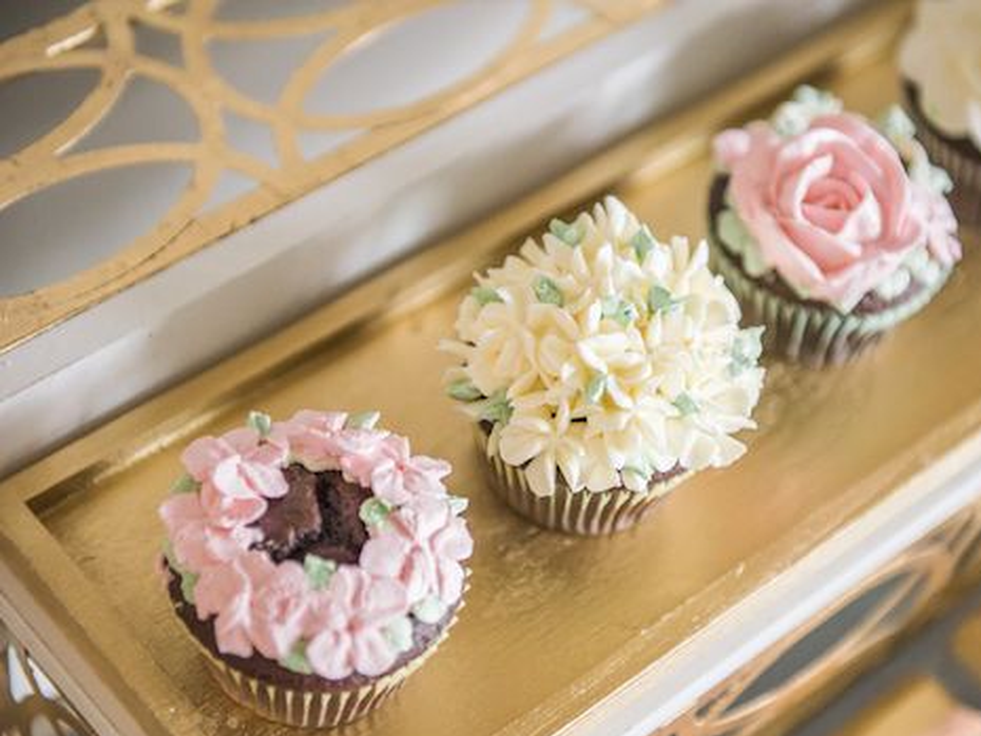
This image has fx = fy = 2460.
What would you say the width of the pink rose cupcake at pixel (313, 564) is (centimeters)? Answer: About 7 centimeters.
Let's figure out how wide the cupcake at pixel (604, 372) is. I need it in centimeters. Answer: Something like 7 centimeters.
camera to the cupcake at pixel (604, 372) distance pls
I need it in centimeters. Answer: I'd estimate 56 centimeters.
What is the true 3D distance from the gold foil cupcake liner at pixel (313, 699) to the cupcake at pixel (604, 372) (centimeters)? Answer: About 10 centimeters, straight-line.
